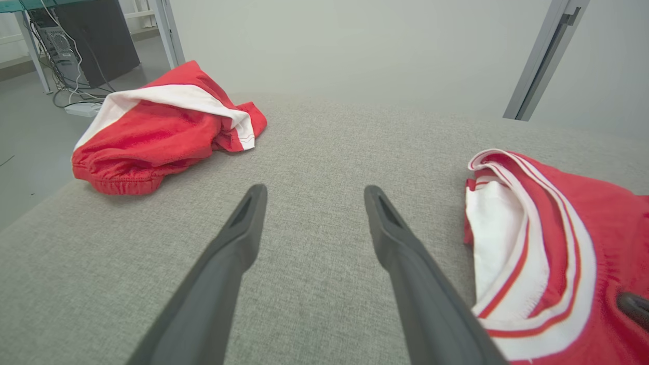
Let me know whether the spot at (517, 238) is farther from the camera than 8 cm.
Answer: Yes.
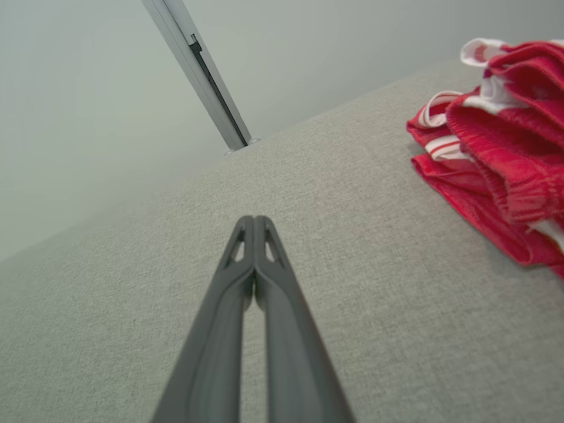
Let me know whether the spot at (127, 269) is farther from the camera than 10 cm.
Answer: Yes.
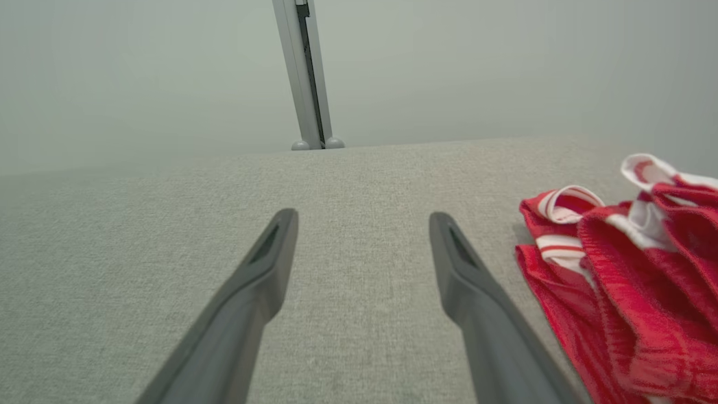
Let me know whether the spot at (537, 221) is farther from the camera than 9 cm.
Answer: Yes.
